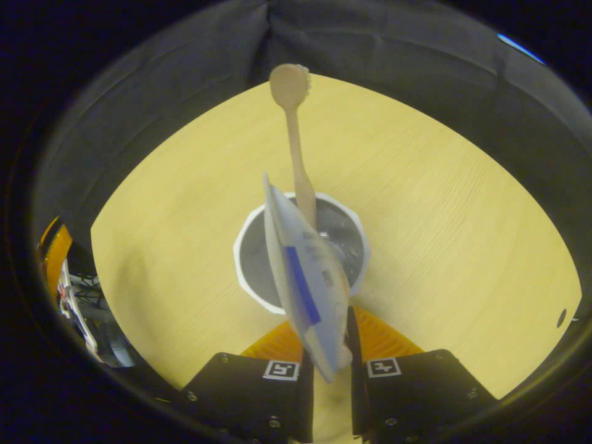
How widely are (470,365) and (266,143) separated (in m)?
0.485

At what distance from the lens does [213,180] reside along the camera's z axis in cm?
29.2

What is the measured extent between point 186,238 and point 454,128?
2.070 feet

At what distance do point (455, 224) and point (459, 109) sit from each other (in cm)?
36.9

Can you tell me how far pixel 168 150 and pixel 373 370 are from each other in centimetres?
52.2

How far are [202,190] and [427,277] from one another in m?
0.338

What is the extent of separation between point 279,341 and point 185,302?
19.2 cm

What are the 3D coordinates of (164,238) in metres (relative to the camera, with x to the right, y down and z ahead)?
(-0.204, 0.023, 0.265)

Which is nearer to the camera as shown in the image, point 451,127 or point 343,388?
point 343,388

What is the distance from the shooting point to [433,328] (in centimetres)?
16.6

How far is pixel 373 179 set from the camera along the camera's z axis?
257 millimetres

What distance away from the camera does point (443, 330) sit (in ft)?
0.528

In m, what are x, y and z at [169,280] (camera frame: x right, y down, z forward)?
(-0.182, 0.086, 0.234)

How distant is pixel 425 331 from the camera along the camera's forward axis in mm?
165

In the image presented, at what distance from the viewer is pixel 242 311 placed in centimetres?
20.1

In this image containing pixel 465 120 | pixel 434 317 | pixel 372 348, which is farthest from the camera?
pixel 465 120

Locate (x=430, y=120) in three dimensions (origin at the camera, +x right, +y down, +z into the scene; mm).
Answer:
(266, -253, 306)

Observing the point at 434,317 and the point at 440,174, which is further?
the point at 440,174

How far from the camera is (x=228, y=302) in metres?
0.208

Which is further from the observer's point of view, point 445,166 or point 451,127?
point 451,127

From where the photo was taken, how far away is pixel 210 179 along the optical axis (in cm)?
29.4

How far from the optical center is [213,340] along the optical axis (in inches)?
7.49

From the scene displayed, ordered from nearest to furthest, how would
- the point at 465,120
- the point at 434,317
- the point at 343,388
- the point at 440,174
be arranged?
the point at 343,388
the point at 434,317
the point at 440,174
the point at 465,120
